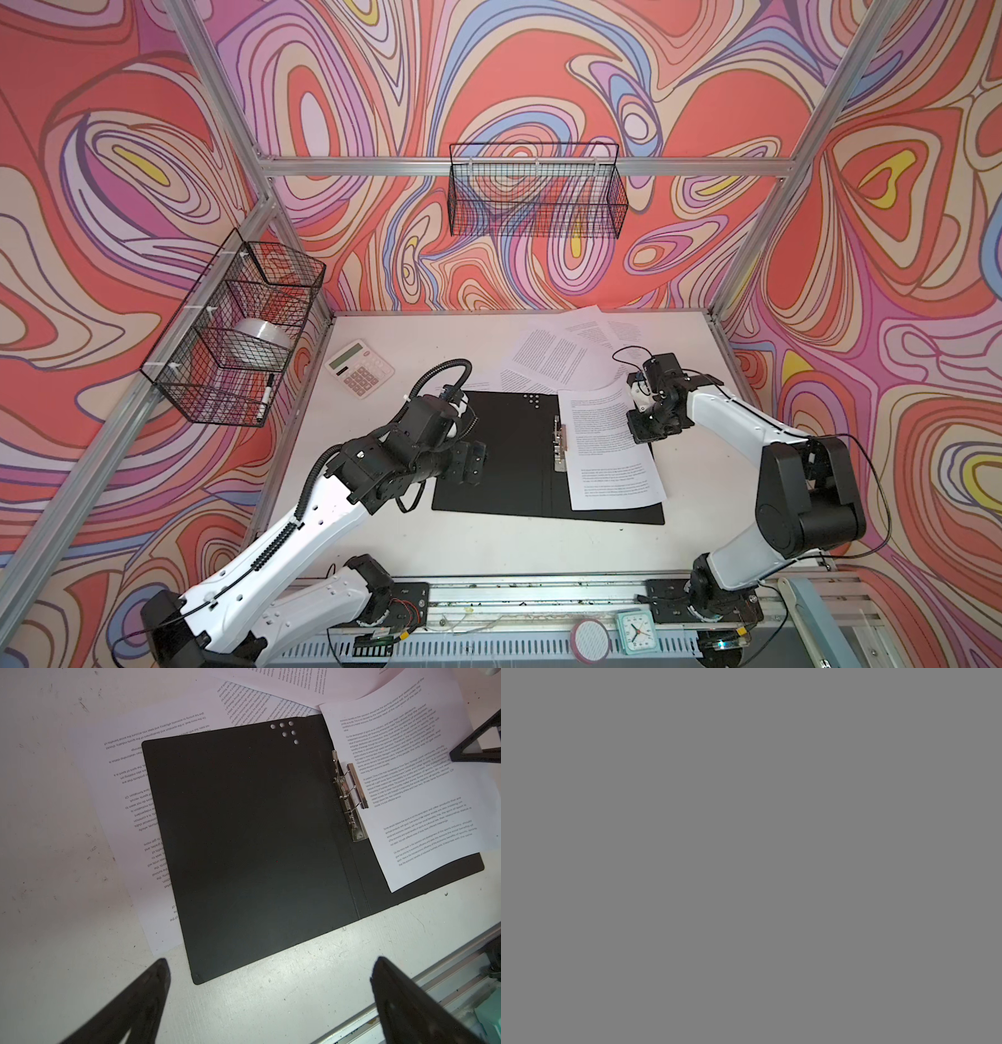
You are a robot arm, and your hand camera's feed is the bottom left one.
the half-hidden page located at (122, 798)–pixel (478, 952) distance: 565 mm
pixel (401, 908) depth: 301 mm
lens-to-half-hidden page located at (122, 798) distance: 290 mm
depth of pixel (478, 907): 313 mm
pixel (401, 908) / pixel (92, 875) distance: 424 mm
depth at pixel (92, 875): 273 mm
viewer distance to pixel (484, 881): 320 mm
